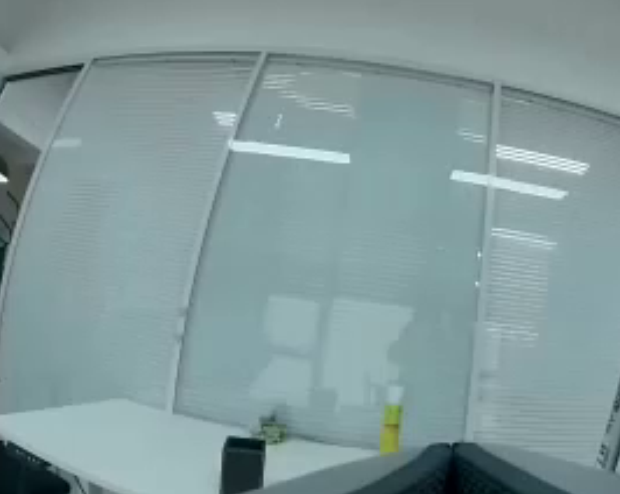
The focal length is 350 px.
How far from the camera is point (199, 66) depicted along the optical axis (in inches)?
67.13

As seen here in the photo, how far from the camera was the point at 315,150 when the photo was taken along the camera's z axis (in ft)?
4.731

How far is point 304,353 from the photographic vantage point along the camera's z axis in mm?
1231

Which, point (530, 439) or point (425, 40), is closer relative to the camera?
point (530, 439)

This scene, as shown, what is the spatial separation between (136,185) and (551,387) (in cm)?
186.0

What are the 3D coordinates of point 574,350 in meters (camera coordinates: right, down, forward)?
(0.950, 0.385, 1.004)

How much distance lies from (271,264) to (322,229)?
227 mm

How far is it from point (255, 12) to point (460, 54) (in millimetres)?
1047

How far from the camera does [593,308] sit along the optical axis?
1.027m

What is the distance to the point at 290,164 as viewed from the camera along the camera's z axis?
4.745 ft

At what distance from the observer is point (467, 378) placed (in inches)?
42.34

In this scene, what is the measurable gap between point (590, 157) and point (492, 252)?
691 mm

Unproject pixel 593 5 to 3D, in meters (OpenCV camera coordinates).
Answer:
(1.507, -1.520, 1.417)

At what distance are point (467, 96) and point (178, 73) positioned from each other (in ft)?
4.484

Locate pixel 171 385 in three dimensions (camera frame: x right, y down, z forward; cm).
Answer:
(-52.9, 48.9, 128.5)

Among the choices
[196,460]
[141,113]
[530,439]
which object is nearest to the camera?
[196,460]

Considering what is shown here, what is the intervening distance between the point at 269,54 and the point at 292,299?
44.65 inches

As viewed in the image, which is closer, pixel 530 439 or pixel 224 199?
pixel 530 439

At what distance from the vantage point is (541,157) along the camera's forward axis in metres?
1.242

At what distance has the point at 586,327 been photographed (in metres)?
1.015

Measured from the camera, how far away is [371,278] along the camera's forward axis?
4.095ft

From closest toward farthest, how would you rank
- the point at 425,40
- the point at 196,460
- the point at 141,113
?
1. the point at 196,460
2. the point at 425,40
3. the point at 141,113

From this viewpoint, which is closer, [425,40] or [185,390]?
[185,390]
